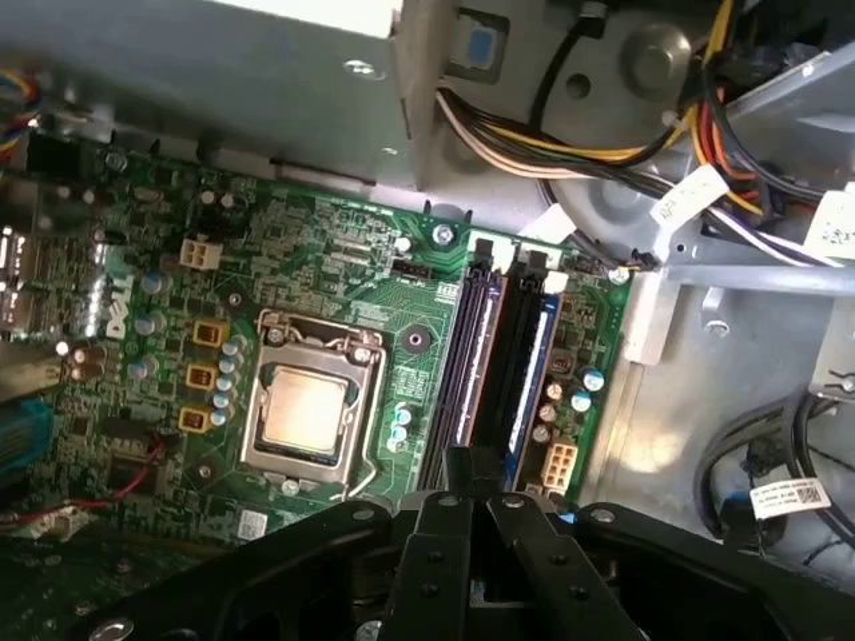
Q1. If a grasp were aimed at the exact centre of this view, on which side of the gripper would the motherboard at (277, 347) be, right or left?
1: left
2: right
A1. 1

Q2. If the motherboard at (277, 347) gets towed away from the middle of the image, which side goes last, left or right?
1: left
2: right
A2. 2

